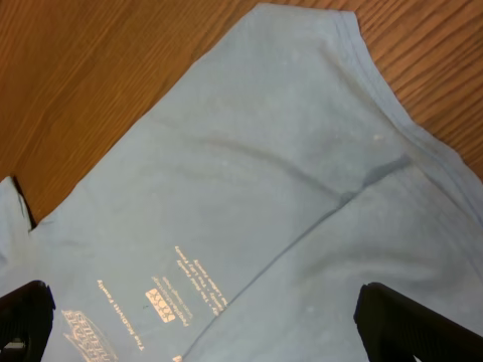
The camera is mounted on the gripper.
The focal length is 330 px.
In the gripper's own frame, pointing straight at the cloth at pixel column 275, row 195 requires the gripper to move down.
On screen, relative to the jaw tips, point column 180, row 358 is lower.
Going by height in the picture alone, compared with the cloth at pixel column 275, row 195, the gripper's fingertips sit lower.
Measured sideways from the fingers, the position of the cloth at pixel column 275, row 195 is 2.5 in right.
